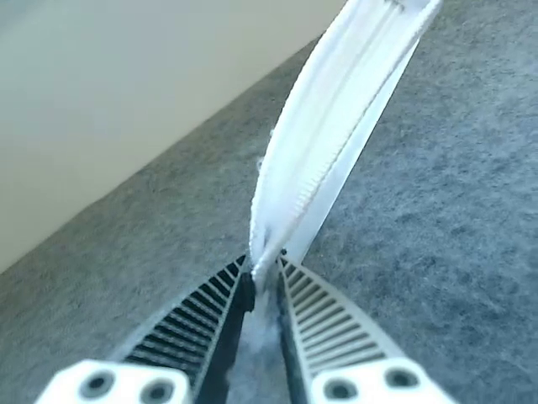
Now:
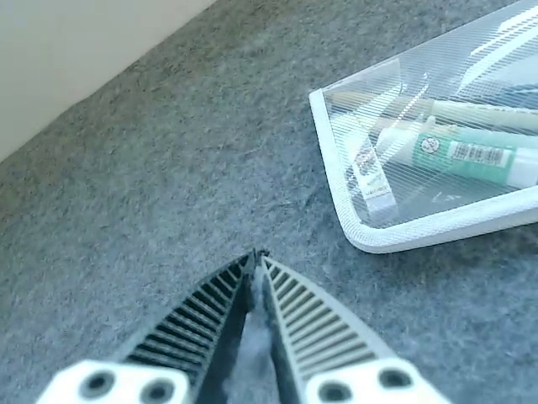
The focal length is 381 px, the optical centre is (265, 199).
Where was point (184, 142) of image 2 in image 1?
[189, 236]
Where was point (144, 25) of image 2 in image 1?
[153, 135]
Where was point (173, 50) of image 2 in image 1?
[179, 155]
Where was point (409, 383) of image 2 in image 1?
on the gripper
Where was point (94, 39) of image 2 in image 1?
[110, 148]
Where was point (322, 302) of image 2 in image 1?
on the gripper
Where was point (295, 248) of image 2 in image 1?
hidden
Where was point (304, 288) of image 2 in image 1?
on the gripper
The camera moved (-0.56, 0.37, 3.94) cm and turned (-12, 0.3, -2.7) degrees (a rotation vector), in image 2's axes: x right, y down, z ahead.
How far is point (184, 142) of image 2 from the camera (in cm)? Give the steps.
Same point in image 1: (189, 236)
Lens distortion: small
With the camera's turn undone = (189, 236) rotated by (12, -0.3, 2.7) degrees = (187, 152)
Disparity in y = 152 − 142 = 10 px
Pixels from centre = 152 − 199 = -47 px
Depth = (focal length × move down − pixels from centre × move ahead) / disparity = (381 × 0.37 − (-47) × 3.94) / 10 = (140.97 − (-185.18)) / 10 = 326.15 / 10 = 32.6 cm
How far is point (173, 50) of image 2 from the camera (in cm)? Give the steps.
Same point in image 1: (179, 155)
Lens distortion: small
With the camera's turn undone = (179, 155) rotated by (12, -0.3, 2.7) degrees = (177, 66)
Disparity in y = 66 − 50 = 16 px
Pixels from centre = 66 − 199 = -133 px
Depth = (focal length × move down − pixels from centre × move ahead) / disparity = (381 × 0.37 − (-133) × 3.94) / 16 = (140.97 − (-524.02)) / 16 = 664.99 / 16 = 41.6 cm
